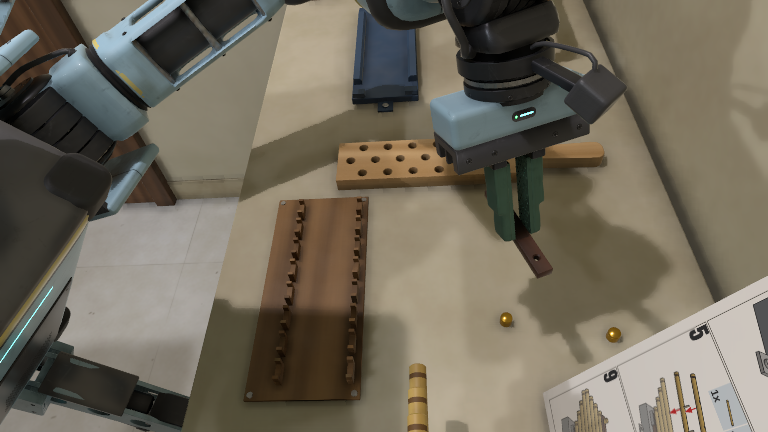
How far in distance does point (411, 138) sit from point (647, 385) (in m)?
0.463

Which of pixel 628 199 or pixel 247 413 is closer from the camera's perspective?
pixel 247 413

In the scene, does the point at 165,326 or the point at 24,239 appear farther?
the point at 165,326

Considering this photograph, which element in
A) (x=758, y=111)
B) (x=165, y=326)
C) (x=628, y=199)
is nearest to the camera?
(x=758, y=111)

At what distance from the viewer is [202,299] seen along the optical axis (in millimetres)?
1568

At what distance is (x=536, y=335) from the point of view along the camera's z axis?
0.557 meters

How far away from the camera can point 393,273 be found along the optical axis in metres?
0.621

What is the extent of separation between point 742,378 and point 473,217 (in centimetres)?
35.7

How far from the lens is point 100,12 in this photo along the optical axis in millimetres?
1298

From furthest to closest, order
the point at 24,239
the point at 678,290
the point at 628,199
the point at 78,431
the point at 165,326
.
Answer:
the point at 165,326
the point at 78,431
the point at 628,199
the point at 678,290
the point at 24,239

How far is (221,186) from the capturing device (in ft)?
5.835

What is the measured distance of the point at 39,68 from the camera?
140.4 centimetres

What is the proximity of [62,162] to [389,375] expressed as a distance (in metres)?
0.360

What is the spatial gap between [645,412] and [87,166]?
1.625 ft

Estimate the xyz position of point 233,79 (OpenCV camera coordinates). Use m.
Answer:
(-0.415, -0.376, 1.447)

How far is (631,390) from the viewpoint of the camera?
0.421m

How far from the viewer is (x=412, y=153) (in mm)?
717

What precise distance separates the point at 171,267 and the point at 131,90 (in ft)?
3.952

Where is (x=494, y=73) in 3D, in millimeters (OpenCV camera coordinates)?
(75, -97, 358)

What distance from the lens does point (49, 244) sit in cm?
41.1

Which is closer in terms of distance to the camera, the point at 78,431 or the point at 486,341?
the point at 486,341

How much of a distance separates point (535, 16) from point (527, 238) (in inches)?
7.30

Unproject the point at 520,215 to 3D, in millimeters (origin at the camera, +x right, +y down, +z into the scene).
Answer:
(121, 0, 466)
